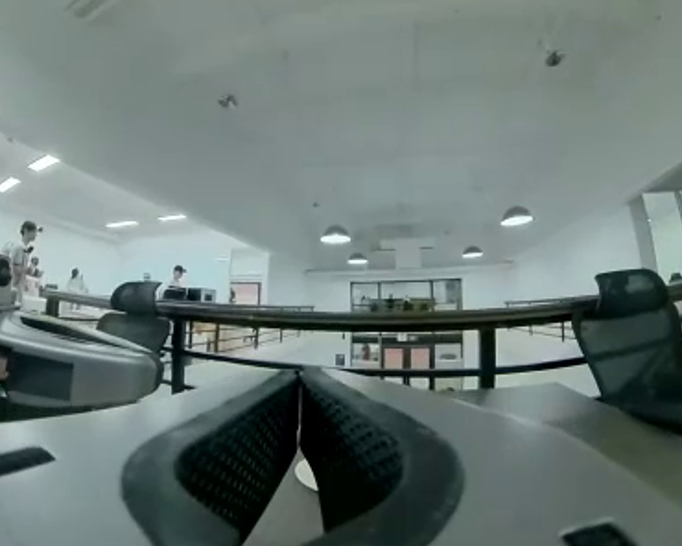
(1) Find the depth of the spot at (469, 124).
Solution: ~3563 mm.
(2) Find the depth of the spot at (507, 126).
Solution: ~3528 mm.
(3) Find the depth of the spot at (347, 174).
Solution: ~4671 mm.
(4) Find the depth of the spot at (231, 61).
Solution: ~2297 mm.
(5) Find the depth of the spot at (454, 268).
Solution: ~7252 mm.
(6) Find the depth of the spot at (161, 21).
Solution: ~1621 mm.
